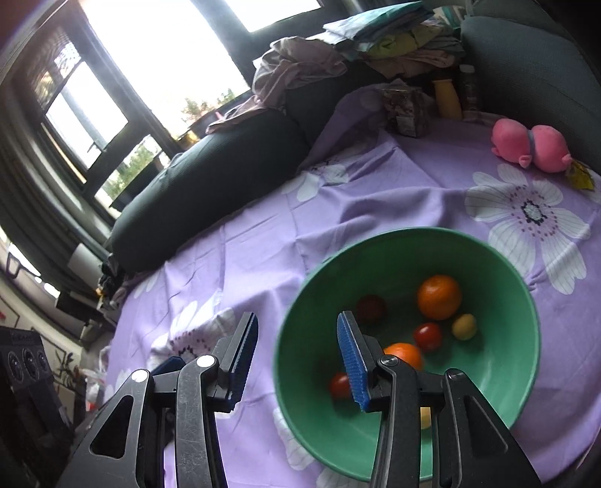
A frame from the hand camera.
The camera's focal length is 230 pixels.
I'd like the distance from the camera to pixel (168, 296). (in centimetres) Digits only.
43.9
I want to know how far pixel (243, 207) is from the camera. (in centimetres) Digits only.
55.1
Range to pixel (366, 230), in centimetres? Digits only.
30.8
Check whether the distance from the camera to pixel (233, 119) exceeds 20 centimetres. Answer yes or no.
yes
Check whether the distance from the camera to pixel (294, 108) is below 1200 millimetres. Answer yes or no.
yes
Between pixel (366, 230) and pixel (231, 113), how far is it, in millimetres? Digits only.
576
